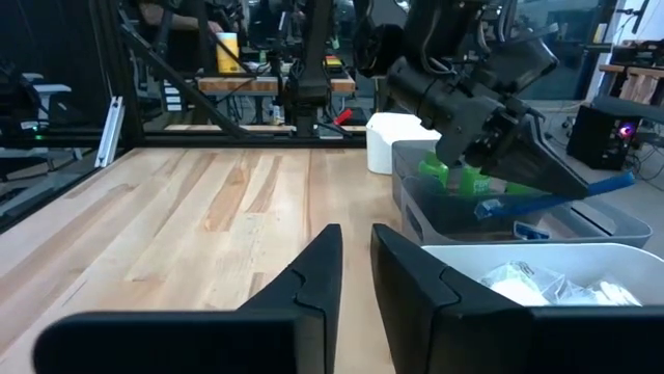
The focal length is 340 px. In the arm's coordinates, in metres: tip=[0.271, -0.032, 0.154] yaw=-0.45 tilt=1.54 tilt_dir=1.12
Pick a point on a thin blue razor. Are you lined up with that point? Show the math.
Thin blue razor: pixel (608, 185)
Spot straight below the gripper: below the picture
Error right in the picture: about 0.202 m
Error up in the picture: about 0.144 m
Picture right, in the arm's axes = (cos(yaw), sin(yaw)) = (cos(-0.45), sin(-0.45)) = (0.900, -0.435)
Picture up, in the arm's axes = (-sin(yaw), cos(yaw)) = (0.435, 0.900)
Move = error right * picture right + error up * picture up = 0.202 * (0.900, -0.435) + 0.144 * (0.435, 0.900) = (0.244, 0.042) m
New position = tip + move = (0.271, -0.032) + (0.244, 0.042) = (0.515, 0.010) m
Distance to move = sqrt(0.244^2 + 0.042^2) = 0.248 m
Lined up (within 0.02 m)? 0.248 >= 0.02, so no
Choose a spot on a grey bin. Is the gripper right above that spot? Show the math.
Grey bin: pixel (581, 224)
Spot straight below the gripper: below the picture
Error right in the picture: about 0.260 m
Error up in the picture: about 0.227 m
Picture right, in the arm's axes = (cos(yaw), sin(yaw)) = (cos(-0.45), sin(-0.45)) = (0.900, -0.435)
Picture up, in the arm's axes = (-sin(yaw), cos(yaw)) = (0.435, 0.900)
Move = error right * picture right + error up * picture up = 0.260 * (0.900, -0.435) + 0.227 * (0.435, 0.900) = (0.333, 0.091) m
New position = tip + move = (0.271, -0.032) + (0.333, 0.091) = (0.604, 0.059) m
Distance to move = sqrt(0.333^2 + 0.091^2) = 0.345 m
Lined up (within 0.02 m)? 0.345 >= 0.02, so no
